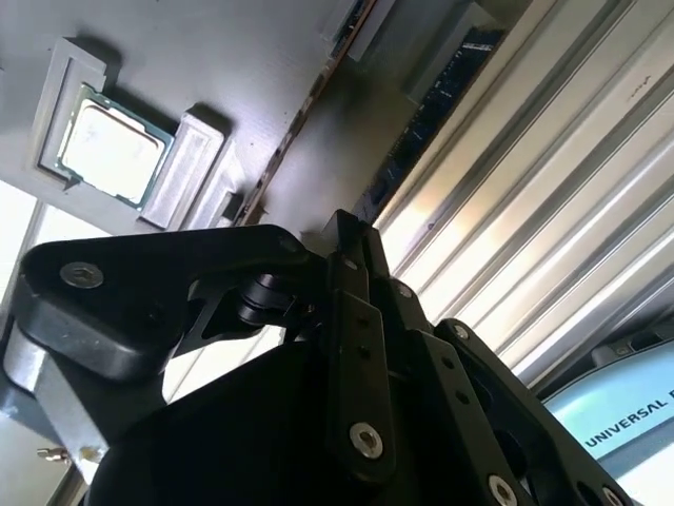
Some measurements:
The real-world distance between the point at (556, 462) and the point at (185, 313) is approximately 7.6cm.
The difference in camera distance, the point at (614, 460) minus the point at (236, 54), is 7.8cm.
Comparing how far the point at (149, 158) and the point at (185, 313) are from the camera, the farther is the point at (149, 158).
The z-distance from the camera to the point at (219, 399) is 7.0cm.
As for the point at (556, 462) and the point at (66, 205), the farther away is the point at (66, 205).
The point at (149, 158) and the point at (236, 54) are 5.4cm apart.
